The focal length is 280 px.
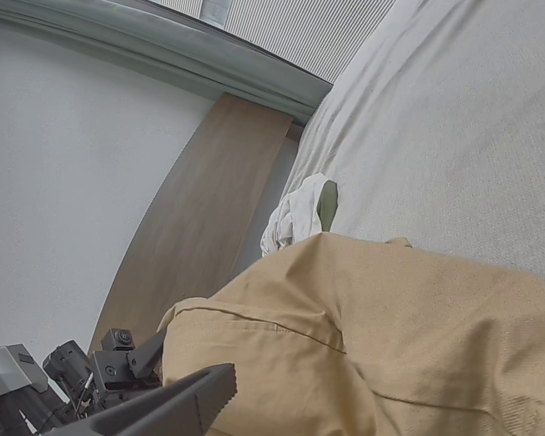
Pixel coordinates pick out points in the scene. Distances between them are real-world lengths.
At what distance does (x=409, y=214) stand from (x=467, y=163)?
3.10 inches

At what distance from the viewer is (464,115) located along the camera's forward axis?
0.208 m

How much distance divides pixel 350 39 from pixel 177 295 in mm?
1225

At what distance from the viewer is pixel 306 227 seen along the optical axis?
0.543 m

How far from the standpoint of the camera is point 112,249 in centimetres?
107.1

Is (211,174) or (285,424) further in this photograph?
(211,174)

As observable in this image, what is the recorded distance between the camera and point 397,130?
34.8 centimetres

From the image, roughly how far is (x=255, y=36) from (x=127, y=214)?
0.964 metres

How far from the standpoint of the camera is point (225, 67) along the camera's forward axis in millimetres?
1282

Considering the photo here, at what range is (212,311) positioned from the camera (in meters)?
0.212

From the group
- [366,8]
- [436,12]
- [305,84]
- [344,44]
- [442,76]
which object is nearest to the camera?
[442,76]

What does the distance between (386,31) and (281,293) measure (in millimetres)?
784

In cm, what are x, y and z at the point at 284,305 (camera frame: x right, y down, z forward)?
(0.7, 6.4, 20.7)

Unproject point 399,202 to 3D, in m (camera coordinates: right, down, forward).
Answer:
(0.132, -0.018, 0.280)

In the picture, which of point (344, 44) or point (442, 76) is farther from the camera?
point (344, 44)

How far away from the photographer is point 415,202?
0.811 feet

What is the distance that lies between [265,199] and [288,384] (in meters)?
1.129

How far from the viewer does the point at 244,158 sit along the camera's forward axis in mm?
1295

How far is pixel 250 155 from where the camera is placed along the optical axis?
4.296 feet

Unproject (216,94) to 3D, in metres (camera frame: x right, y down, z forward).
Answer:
(-0.312, -0.623, 1.454)

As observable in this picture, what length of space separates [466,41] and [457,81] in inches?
2.60

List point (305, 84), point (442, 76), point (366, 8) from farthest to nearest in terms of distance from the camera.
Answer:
point (305, 84) > point (366, 8) > point (442, 76)

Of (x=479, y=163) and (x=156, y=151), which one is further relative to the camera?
(x=156, y=151)
